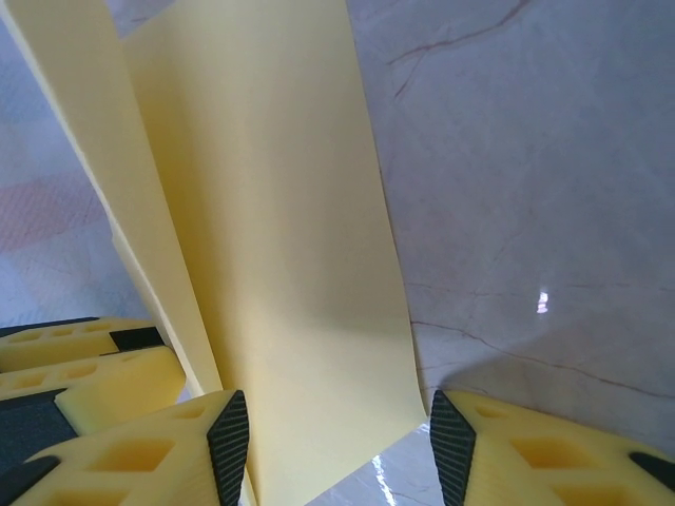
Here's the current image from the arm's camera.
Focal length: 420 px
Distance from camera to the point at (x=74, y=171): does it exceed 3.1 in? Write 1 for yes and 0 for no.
1

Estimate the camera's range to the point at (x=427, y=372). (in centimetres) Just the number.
9.0

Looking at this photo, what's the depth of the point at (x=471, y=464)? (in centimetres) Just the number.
6.7

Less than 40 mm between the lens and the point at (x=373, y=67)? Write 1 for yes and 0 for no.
0

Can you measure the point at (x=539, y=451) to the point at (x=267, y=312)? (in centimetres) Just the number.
7.4

